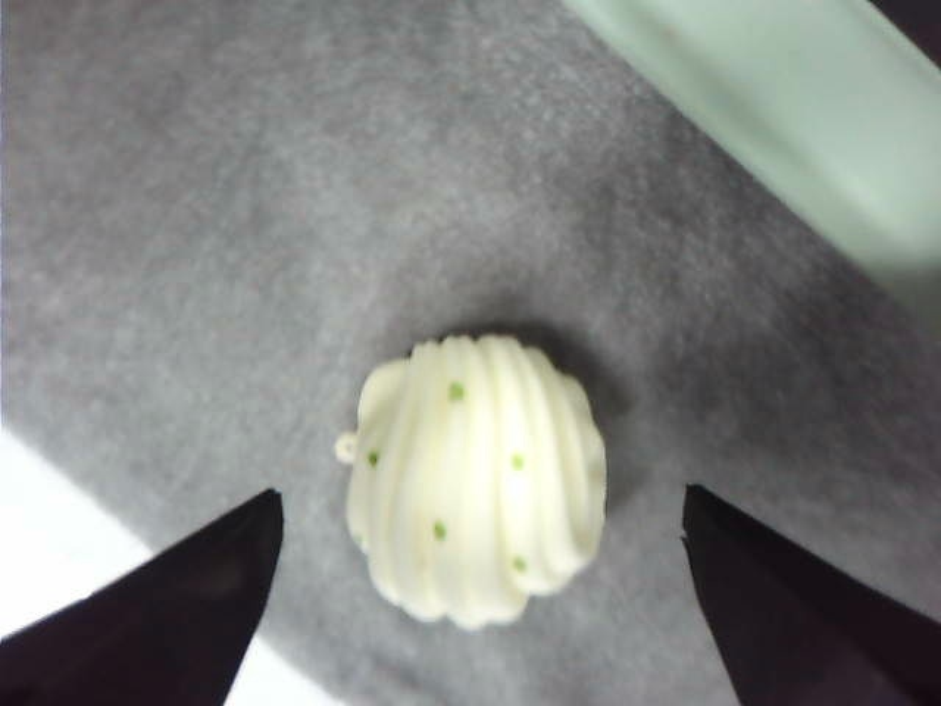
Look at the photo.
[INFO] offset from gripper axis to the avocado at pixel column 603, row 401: avocado not visible
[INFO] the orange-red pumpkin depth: orange-red pumpkin not visible
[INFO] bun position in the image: column 480, row 493
